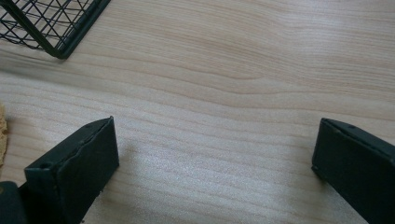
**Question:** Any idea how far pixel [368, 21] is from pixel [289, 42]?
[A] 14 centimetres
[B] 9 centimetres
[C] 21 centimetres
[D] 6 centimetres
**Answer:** D

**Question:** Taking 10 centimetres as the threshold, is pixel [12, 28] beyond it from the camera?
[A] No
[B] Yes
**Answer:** B

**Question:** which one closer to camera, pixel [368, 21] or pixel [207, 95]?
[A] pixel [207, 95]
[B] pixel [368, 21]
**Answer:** A

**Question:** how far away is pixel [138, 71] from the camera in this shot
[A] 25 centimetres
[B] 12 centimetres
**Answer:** B

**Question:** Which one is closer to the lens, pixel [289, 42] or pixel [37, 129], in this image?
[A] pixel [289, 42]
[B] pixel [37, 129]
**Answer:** B

